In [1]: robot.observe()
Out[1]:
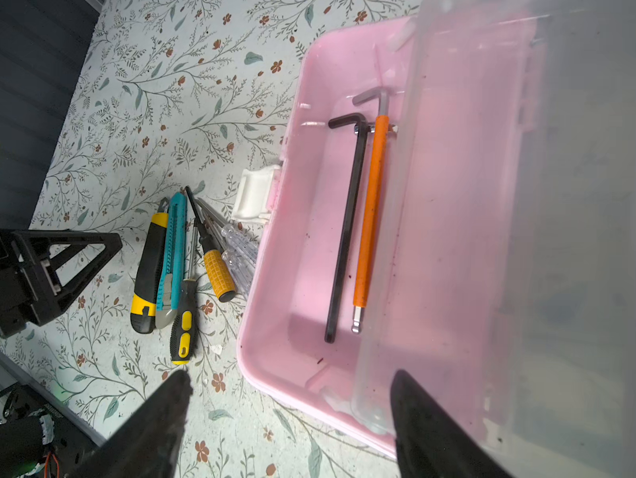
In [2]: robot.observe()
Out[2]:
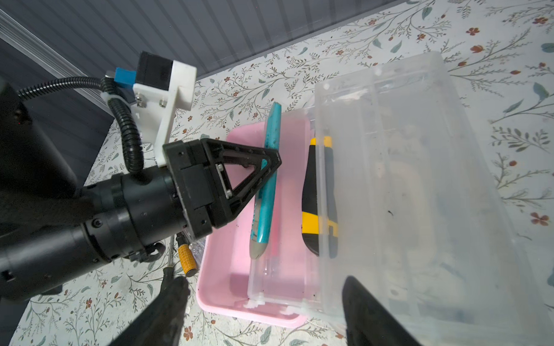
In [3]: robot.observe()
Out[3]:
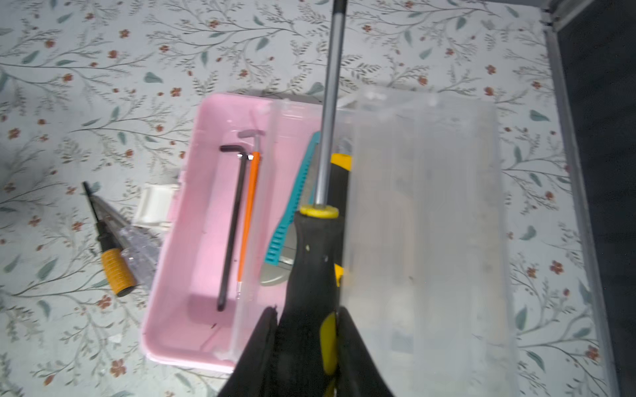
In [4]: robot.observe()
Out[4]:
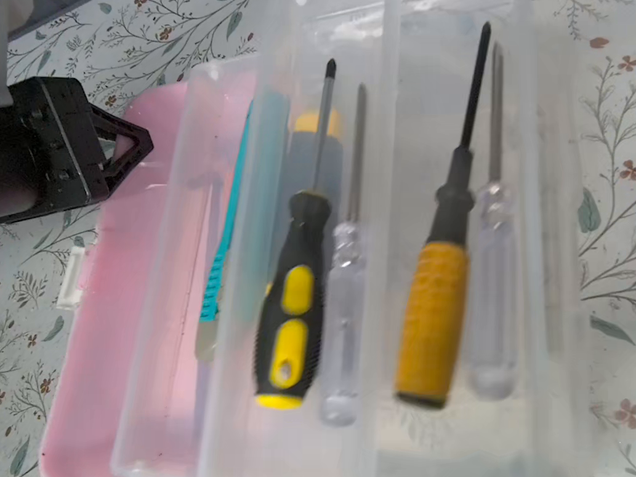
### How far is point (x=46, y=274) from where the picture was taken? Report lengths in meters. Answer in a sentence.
The camera is 0.468 metres from point (x=46, y=274).

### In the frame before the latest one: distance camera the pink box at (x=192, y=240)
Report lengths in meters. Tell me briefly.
Roughly 0.274 metres.

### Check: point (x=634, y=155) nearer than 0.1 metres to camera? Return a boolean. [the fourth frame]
False

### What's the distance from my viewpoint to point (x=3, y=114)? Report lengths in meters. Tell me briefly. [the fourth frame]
Looks like 0.274 metres.

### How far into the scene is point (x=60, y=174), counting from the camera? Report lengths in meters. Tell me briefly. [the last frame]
About 0.279 metres from the camera.

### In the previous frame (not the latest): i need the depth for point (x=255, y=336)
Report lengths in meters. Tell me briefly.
Estimated at 0.067 metres.

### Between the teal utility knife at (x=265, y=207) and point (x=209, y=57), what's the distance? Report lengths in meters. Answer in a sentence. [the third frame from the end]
I get 0.573 metres.

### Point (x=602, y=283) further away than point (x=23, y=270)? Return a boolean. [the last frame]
False

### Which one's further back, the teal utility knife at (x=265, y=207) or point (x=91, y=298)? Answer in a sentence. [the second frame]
Point (x=91, y=298) is further away.

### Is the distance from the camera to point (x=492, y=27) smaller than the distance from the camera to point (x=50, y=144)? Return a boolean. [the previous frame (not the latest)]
False

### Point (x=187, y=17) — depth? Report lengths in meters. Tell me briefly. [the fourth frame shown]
0.502 metres or so.

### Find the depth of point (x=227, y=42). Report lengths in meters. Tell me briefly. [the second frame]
About 0.571 metres from the camera.

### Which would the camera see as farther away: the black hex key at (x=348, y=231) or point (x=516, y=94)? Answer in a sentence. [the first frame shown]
My answer is the black hex key at (x=348, y=231).

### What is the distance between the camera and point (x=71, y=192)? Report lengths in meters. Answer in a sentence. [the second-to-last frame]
Its depth is about 0.308 metres.

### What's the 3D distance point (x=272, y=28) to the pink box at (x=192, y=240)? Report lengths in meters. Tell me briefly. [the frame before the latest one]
Just about 0.343 metres.

